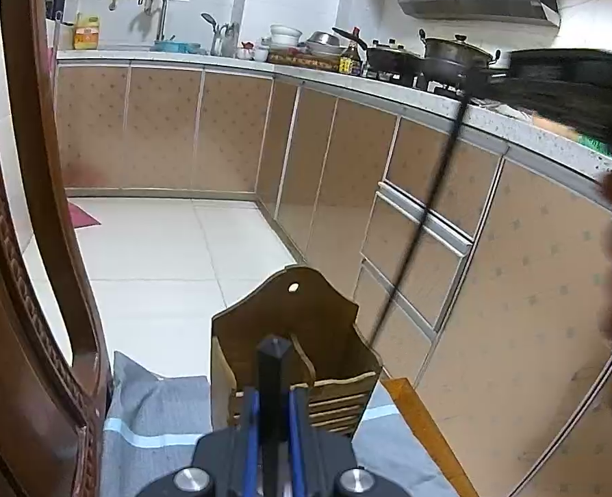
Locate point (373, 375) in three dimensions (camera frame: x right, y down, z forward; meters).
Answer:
(0.062, 0.112, 0.362)

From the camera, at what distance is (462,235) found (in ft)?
2.94

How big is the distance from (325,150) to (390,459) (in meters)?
1.27

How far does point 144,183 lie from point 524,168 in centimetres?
191.5

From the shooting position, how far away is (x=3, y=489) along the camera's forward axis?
0.13 m

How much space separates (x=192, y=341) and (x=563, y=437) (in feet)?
3.31

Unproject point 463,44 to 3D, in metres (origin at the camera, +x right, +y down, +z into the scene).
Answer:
(0.539, -0.698, 1.242)

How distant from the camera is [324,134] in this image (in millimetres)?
1546

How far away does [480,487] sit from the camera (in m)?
0.76

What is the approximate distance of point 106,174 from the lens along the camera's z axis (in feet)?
6.69

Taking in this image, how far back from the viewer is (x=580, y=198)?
2.006 feet

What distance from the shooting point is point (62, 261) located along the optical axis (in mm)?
317

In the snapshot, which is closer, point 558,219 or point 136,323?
point 558,219

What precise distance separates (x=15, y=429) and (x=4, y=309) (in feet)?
0.22

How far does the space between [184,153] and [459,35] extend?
1.48 meters

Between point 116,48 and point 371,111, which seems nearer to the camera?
point 371,111

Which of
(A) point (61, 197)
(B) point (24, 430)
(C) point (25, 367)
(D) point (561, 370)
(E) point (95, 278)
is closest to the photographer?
(B) point (24, 430)

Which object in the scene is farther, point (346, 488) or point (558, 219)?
point (558, 219)

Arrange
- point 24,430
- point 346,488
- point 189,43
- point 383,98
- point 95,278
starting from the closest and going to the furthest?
point 346,488 < point 24,430 < point 383,98 < point 95,278 < point 189,43

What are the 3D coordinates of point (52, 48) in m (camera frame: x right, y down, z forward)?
(-1.008, -0.859, 1.359)

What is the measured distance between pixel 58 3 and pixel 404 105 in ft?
6.88

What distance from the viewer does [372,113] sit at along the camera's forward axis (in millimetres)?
1249

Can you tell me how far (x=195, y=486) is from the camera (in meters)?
0.07
